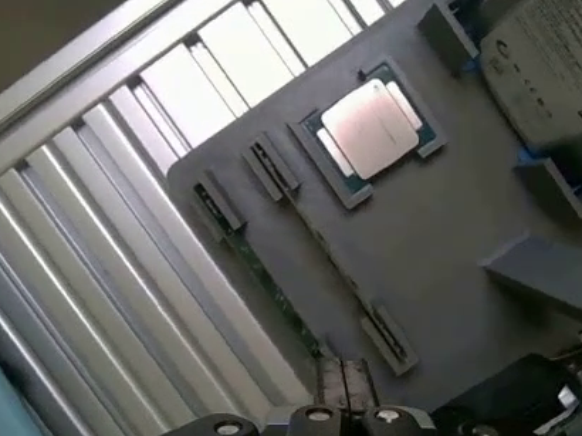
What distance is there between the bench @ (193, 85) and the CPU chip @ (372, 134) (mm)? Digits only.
104
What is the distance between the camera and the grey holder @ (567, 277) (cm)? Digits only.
22.4
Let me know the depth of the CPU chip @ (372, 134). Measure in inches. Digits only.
11.5
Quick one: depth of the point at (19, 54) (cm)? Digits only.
115.6
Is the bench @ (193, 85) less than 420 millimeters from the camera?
Yes.
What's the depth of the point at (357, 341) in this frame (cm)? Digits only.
31.0
